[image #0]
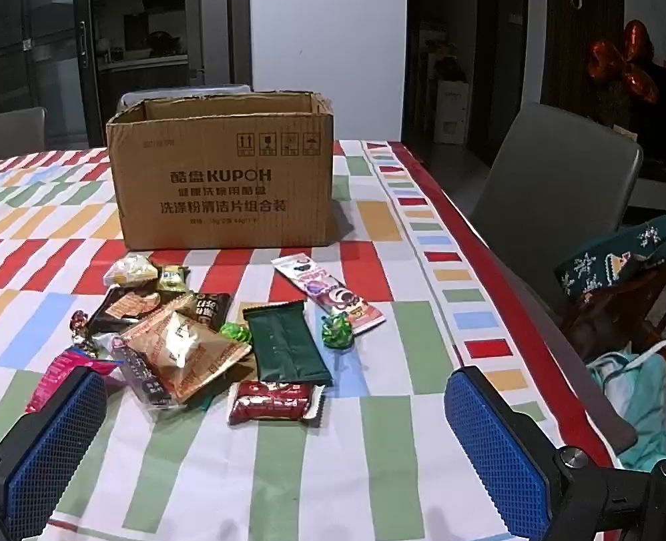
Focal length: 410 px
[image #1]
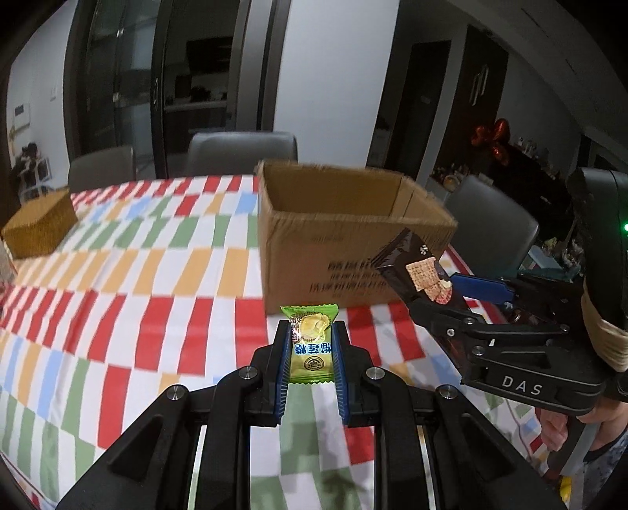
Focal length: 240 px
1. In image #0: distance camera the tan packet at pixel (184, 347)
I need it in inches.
10.5
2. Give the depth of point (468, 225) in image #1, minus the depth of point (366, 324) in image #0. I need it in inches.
15.0
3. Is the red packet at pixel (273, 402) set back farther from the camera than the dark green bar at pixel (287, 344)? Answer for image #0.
no
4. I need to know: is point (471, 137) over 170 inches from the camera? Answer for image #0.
no
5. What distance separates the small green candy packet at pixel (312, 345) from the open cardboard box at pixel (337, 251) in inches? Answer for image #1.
5.8
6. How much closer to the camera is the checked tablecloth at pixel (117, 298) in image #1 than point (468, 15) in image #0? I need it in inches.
107.5
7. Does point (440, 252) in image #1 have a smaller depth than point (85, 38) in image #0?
yes
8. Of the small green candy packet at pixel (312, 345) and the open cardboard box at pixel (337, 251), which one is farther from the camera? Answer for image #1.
open cardboard box
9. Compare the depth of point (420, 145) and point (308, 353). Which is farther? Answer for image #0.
point (420, 145)
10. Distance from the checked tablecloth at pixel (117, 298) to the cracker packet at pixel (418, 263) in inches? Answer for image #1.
15.4
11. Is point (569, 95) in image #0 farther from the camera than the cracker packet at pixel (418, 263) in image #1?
yes
